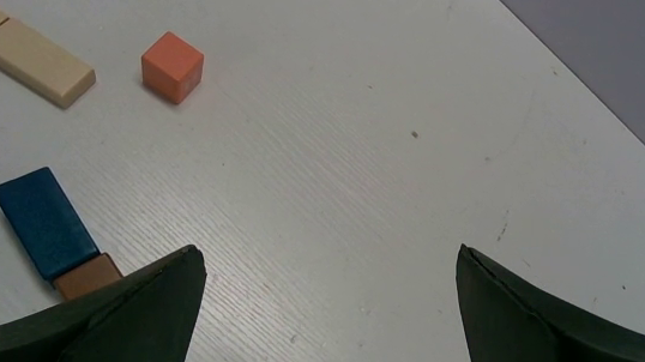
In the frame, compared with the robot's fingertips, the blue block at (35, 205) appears higher.
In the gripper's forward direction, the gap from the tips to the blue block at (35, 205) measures 78 mm.
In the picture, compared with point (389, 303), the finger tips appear higher.
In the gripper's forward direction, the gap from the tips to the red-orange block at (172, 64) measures 187 mm.
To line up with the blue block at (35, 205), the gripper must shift left.
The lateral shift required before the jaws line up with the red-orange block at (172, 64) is 113 mm to the left.
